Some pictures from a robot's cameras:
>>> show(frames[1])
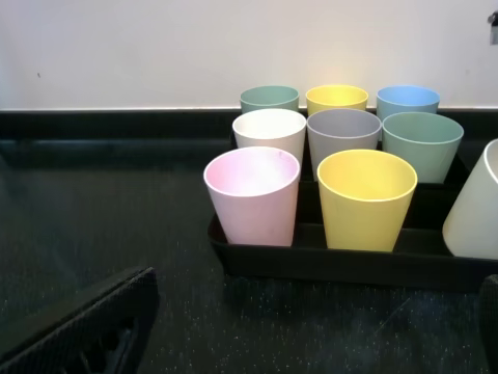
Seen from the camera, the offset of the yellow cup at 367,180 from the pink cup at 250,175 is 10.5 cm right, 0.4 cm down and 0.1 cm back.
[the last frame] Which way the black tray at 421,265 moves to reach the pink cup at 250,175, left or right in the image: left.
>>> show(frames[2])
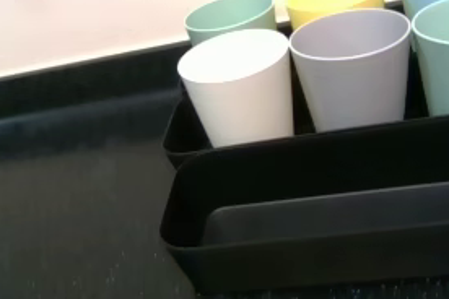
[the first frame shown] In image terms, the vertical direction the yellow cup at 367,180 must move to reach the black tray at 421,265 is down.
